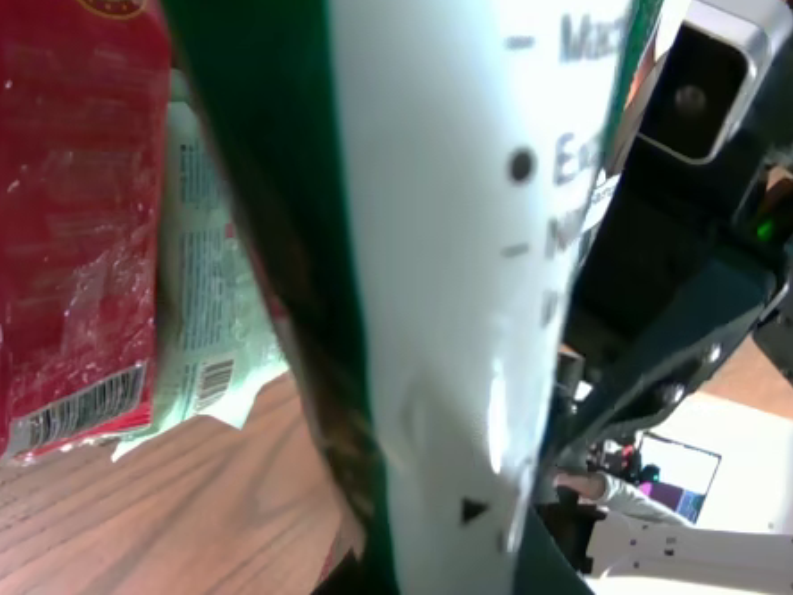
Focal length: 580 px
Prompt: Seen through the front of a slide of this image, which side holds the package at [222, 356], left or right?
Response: left

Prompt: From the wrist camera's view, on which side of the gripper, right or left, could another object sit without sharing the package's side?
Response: right

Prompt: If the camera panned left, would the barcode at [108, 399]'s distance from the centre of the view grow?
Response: no

